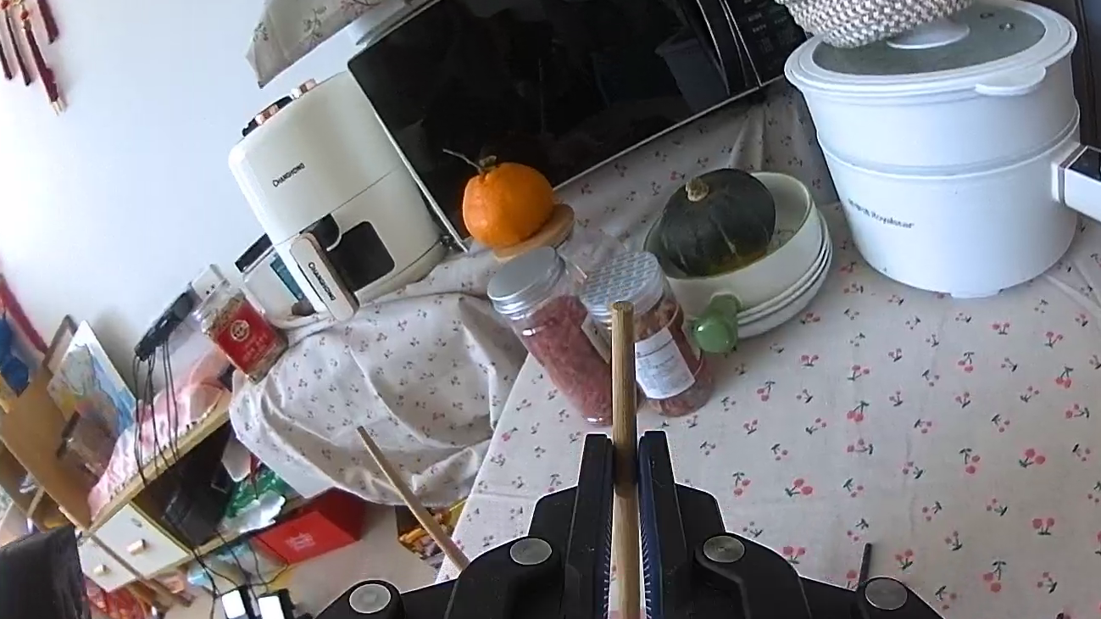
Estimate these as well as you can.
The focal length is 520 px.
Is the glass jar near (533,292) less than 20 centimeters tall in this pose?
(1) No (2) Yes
2
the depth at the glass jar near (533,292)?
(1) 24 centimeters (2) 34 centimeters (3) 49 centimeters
2
